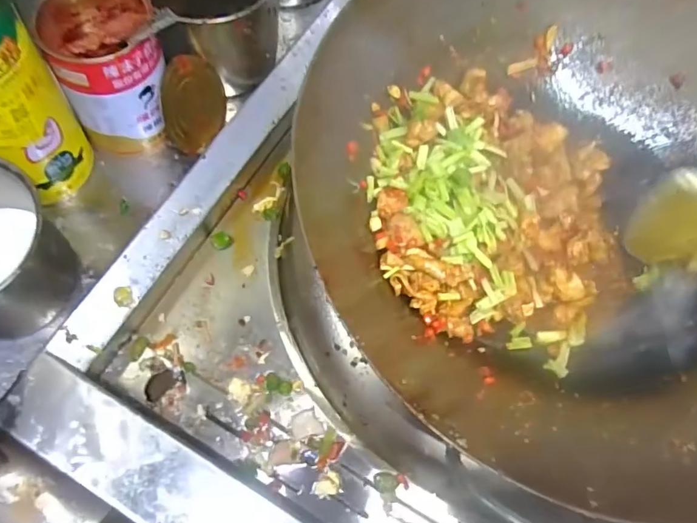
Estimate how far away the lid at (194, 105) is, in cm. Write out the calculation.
Endpoints: (194, 54), (194, 157)
Real size ≈ 9.9 cm
Size in the image = 157 - 54 = 103 px
Focal length ≈ 490 px
Depth = focal length * real size / size in the image = 490 * 9.9 / 103 = 47.1 cm
